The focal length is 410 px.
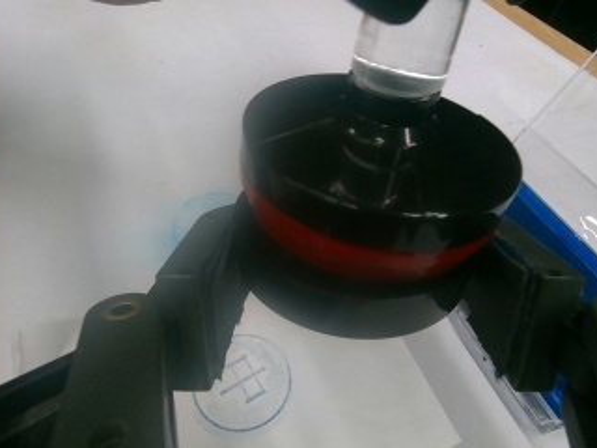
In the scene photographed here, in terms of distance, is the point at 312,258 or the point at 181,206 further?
the point at 181,206

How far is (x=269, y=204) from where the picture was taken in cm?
7.3

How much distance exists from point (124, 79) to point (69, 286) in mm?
169

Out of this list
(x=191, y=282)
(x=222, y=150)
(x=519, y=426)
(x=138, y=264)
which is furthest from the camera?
(x=222, y=150)

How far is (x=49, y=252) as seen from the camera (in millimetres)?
195

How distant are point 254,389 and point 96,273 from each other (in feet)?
0.30

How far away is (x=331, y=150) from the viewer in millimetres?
74

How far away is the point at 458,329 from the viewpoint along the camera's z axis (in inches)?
7.44

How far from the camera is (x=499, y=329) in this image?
0.261 feet

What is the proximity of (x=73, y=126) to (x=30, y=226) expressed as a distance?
8.0 centimetres

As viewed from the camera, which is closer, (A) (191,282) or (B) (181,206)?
(A) (191,282)

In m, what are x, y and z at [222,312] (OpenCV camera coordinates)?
(-0.015, 0.017, 0.080)

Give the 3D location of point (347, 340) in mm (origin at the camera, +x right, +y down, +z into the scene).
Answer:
(22, 52, 180)

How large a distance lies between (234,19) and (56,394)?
0.37m

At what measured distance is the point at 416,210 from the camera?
0.07m

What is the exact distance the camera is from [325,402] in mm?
162

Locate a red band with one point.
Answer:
(351, 251)

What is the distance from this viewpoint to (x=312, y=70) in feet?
1.07
